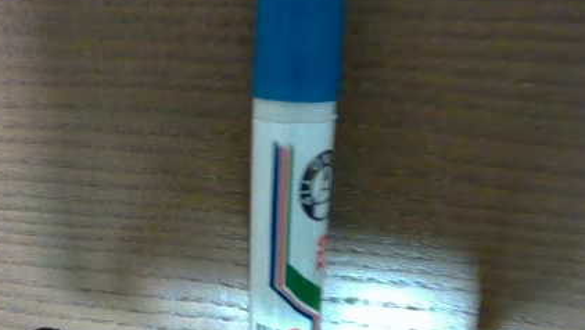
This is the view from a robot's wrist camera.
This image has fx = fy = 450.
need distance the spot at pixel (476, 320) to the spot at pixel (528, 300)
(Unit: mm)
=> 12 mm
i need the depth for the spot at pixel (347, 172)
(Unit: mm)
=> 93 mm
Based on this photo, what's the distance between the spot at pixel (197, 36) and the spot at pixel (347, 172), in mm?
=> 40 mm
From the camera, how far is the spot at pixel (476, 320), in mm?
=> 99 mm
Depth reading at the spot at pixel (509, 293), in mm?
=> 97 mm
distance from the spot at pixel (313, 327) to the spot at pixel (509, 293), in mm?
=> 44 mm
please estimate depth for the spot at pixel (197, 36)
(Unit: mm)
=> 90 mm
